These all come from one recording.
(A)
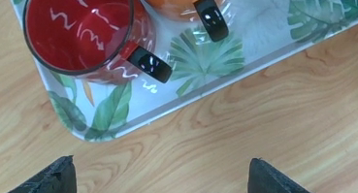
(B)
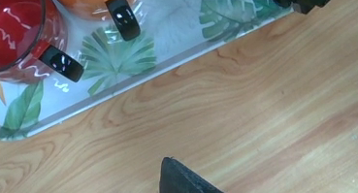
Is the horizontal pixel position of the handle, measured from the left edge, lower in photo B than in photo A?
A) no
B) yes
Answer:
B) yes
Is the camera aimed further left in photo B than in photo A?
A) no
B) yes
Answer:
A) no
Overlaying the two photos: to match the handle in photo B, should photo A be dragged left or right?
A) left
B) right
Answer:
A) left
